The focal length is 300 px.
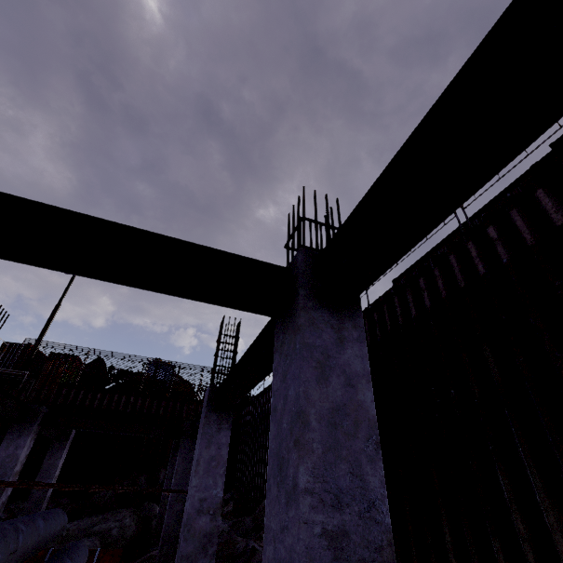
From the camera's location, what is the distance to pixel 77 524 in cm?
1347

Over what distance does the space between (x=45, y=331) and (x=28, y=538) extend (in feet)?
68.5

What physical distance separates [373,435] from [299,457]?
0.58 metres

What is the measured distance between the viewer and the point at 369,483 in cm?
188

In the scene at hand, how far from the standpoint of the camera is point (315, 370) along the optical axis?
7.13ft

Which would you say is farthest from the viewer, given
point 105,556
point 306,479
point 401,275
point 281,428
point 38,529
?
point 401,275

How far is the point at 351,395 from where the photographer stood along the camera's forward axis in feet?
7.13

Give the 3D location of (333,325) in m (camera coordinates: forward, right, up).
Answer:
(2.46, 0.43, -0.37)

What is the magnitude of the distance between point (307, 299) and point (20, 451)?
36.1 feet

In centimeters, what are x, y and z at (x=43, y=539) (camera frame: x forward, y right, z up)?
(531, -430, -468)

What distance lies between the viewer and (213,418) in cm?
632

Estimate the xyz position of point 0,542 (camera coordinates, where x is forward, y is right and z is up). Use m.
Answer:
(3.76, -3.60, -3.36)

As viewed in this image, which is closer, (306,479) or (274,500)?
(306,479)

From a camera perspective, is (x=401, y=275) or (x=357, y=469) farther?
(x=401, y=275)

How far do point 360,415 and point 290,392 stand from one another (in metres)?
0.52

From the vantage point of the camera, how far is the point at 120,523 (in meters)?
13.5

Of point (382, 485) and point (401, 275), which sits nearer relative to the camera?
point (382, 485)

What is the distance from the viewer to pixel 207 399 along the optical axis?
21.2 ft

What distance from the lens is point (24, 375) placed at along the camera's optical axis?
1773 centimetres

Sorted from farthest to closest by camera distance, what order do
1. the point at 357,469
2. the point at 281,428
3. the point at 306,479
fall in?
the point at 281,428
the point at 357,469
the point at 306,479

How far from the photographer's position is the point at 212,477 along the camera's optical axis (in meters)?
5.75

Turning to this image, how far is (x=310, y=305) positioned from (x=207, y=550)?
5.47 meters

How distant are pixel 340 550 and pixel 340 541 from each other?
0.04m
